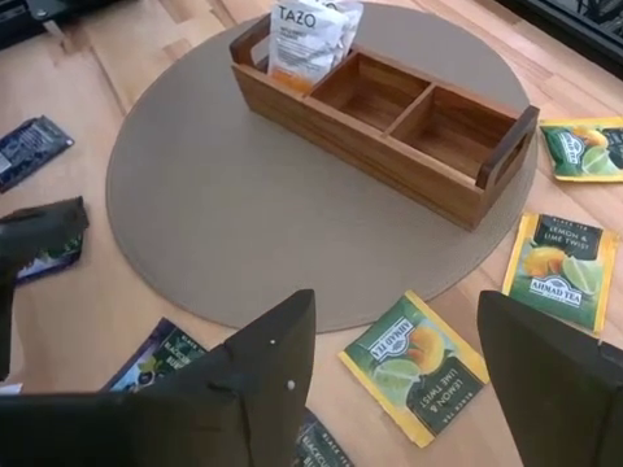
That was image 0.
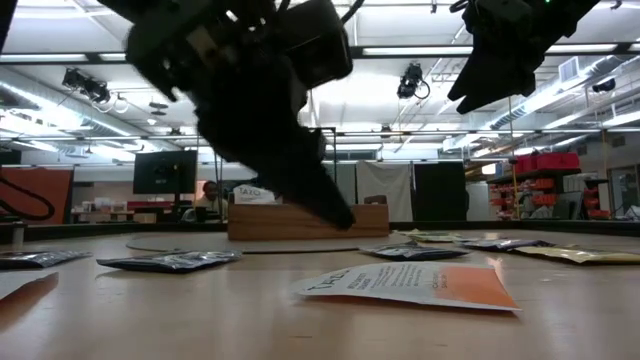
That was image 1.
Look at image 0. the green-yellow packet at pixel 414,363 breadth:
7.3 centimetres
